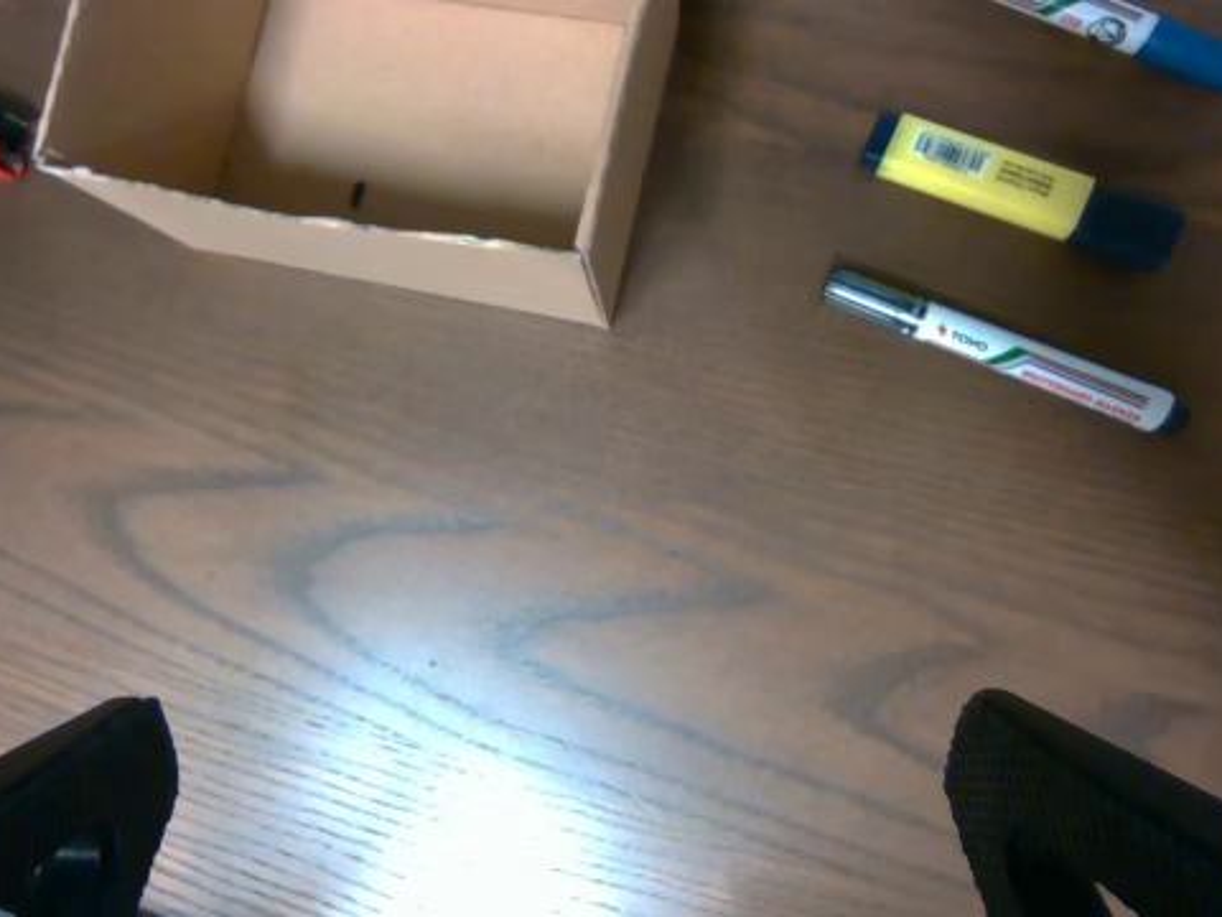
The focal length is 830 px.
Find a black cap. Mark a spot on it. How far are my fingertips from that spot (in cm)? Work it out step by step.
Where the fingertips would meet: pixel (550, 758), depth ≈ 9.5 cm
Black cap: pixel (1129, 230), depth ≈ 30.1 cm
Forward = object depth - fingertip depth = 30.1 - 9.5 = 20.6 cm
Right of the fingertips ≈ 21.3 cm
Down from the fingertips ≈ -11.7 cm
Total distance = √(forward² + right² + down²) = √(20.6² + 21.3² + (-11.7)²) = 31.9 cm
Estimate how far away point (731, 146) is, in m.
0.341
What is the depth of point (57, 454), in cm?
37.2
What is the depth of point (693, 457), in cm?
33.4
